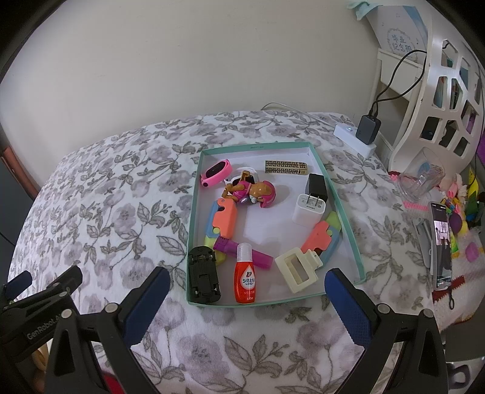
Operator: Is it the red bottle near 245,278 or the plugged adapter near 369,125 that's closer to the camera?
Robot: the red bottle
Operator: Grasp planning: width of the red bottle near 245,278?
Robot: 2.4 cm
